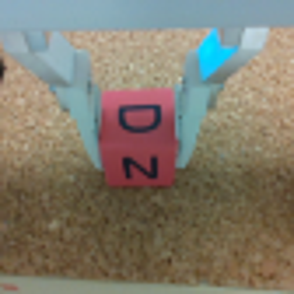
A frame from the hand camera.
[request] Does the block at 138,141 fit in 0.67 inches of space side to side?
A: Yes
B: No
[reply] B
